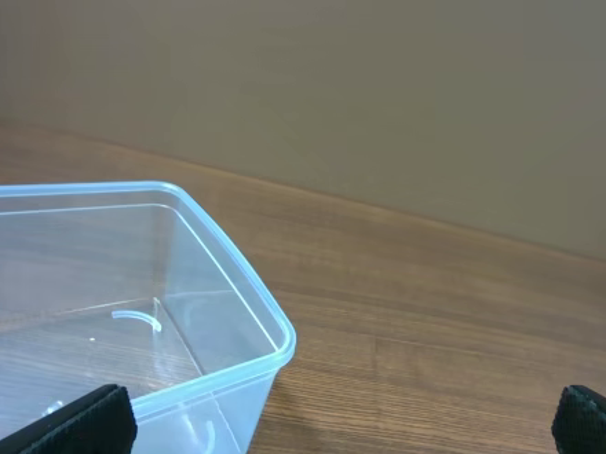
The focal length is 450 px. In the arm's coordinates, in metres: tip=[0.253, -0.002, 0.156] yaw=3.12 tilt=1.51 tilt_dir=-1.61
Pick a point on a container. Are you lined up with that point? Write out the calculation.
Container: pixel (86, 288)
Spot straight below the gripper: below the image
Offset right in the image: about -0.151 m
Offset up in the image: about 0.195 m
Image right, in the arm's axes = (cos(yaw), sin(yaw)) = (cos(3.12), sin(3.12)) = (-1.000, 0.022)
Image up, in the arm's axes = (-sin(yaw), cos(yaw)) = (-0.022, -1.000)
Move = offset right * image right + offset up * image up = -0.151 * (-1.000, 0.022) + 0.195 * (-0.022, -1.000) = (0.147, -0.198) m
Goal = tip + move = (0.253, -0.002) + (0.147, -0.198) = (0.400, -0.200) m
Distance to move = sqrt(0.147^2 + (-0.198)^2) = 0.247 m
Lined up (within 0.02 m)? 0.247 >= 0.02, so no
